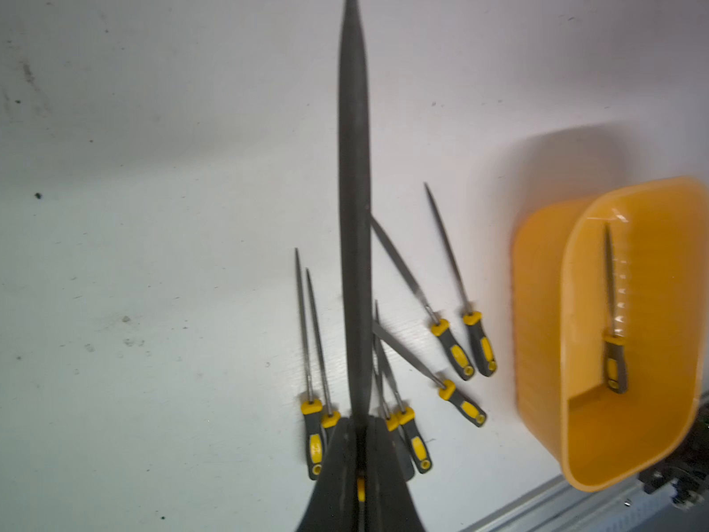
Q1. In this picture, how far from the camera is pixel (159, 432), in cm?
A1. ~22.5 cm

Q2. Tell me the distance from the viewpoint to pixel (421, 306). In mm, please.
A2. ~259 mm

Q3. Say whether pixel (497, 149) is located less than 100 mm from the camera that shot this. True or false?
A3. False

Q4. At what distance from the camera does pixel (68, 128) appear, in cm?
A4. ~18.2 cm

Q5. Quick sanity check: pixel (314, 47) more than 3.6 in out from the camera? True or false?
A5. True

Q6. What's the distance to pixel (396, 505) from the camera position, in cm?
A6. ~6.1 cm

